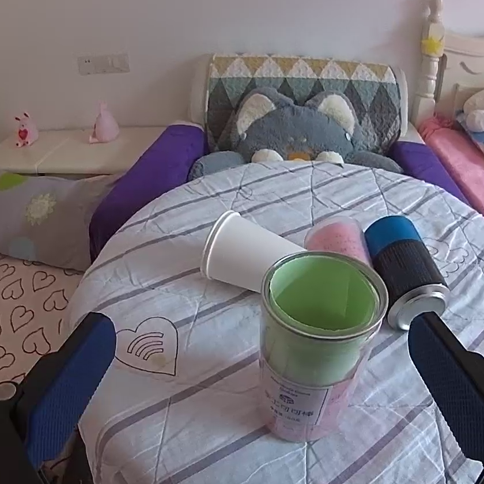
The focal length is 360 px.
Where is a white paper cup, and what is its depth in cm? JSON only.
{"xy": [239, 250], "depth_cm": 33.2}
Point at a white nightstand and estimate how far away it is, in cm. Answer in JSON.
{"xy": [60, 151], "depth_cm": 127.6}
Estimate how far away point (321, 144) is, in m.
1.039
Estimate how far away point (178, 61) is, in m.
1.294
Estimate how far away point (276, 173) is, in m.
0.573
